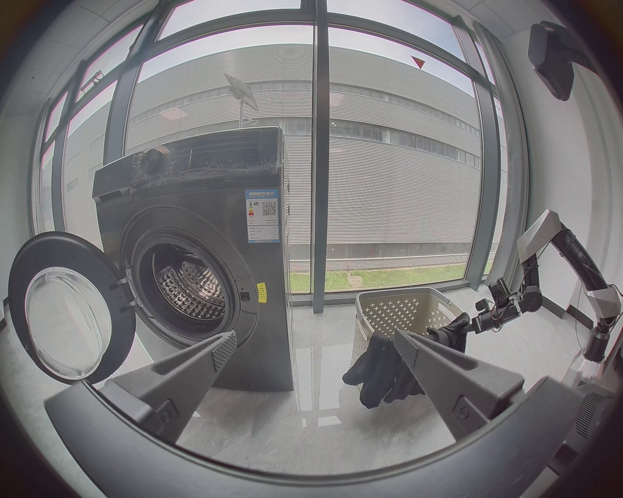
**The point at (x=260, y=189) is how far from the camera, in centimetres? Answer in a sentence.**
From the viewpoint of this photo, the point at (x=260, y=189) is 31.2 centimetres away.

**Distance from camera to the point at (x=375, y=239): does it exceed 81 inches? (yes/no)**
no

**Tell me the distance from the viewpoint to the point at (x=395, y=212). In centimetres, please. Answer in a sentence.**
Along the camera's viewing axis, the point at (x=395, y=212) is 101.6 centimetres out.

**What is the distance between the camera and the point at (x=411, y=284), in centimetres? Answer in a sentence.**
The depth of the point at (x=411, y=284) is 120.6 centimetres.

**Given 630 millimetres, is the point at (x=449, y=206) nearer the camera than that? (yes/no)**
no

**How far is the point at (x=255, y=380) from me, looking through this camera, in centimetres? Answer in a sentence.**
The point at (x=255, y=380) lies at roughly 48.5 centimetres from the camera.

